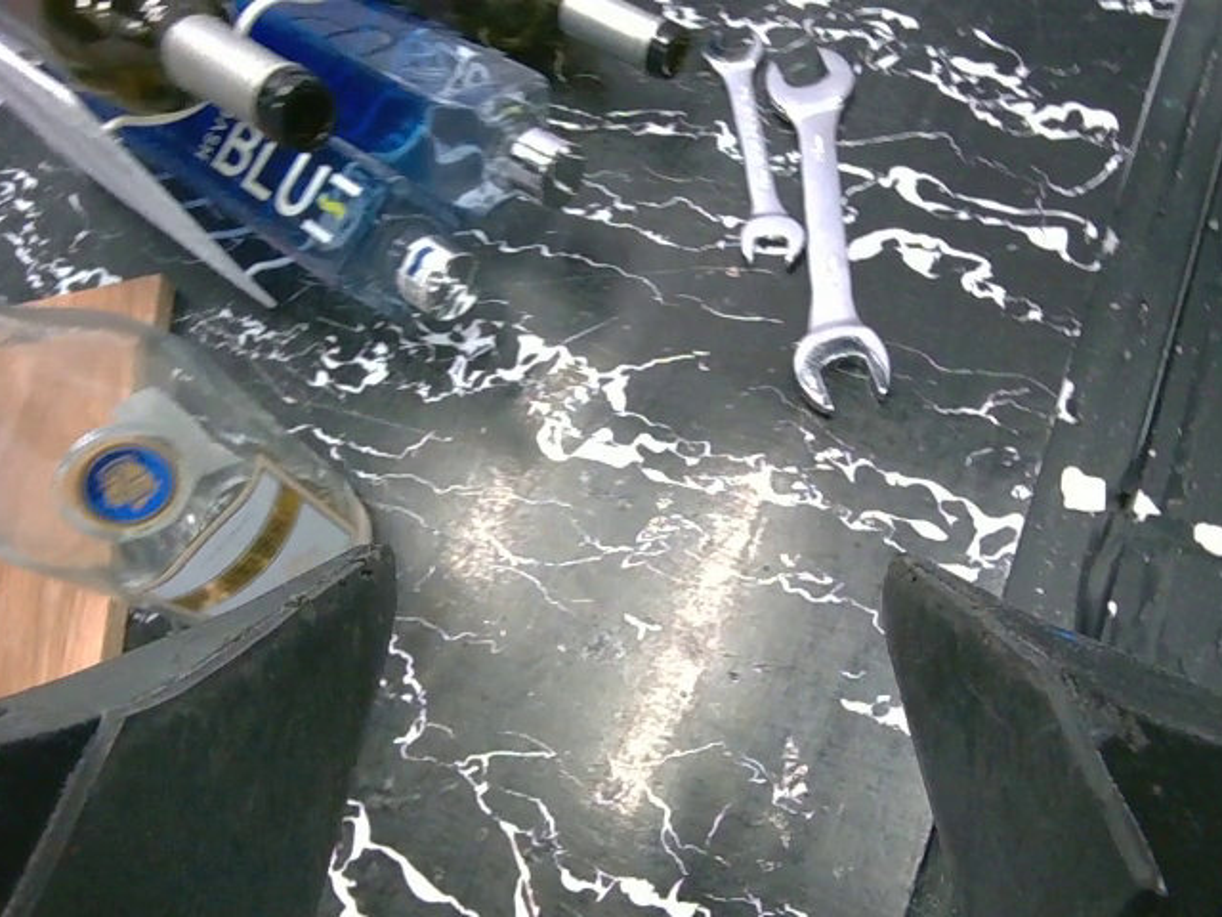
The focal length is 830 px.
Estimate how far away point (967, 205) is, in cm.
41.2
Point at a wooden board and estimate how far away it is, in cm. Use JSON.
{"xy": [54, 625], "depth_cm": 37.7}
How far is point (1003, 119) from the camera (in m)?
0.431
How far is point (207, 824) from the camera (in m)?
0.086
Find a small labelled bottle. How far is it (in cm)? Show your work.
Pixel: (105, 459)
Edge pixels: (55, 575), (135, 322)
Apparent size = √((135 - 55)² + (575 - 322)²) = 265 px
True size ≈ 8.5 cm
Distance from the camera = focal length · true size / apparent size = 830 · 8.5 / 265 = 26.6 cm
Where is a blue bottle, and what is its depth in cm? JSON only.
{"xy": [317, 201], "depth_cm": 37.7}
